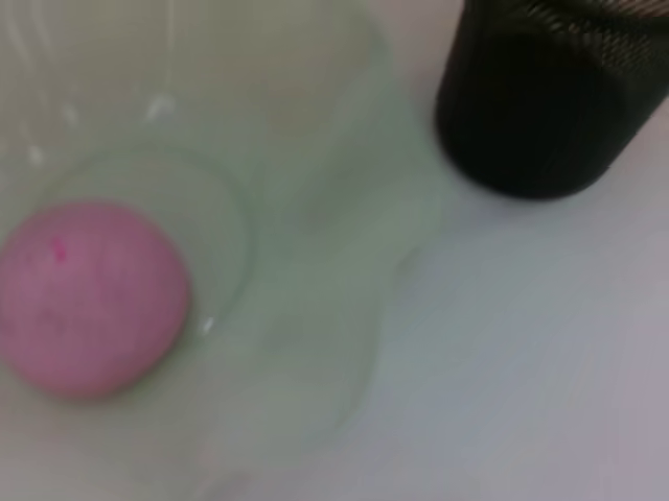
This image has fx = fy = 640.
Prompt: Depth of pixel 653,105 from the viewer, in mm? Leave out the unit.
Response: 215

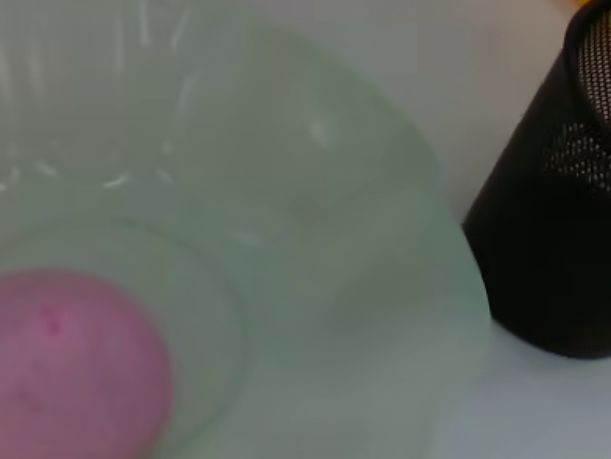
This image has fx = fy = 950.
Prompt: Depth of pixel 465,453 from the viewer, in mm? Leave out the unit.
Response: 309

